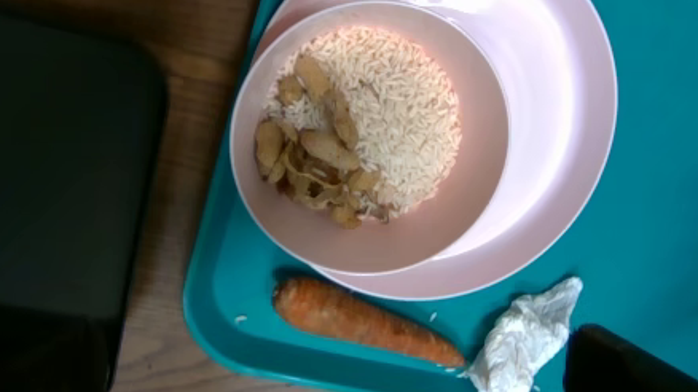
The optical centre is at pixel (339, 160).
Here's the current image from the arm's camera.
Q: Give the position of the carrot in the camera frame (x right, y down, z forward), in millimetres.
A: (-7, 77, 265)
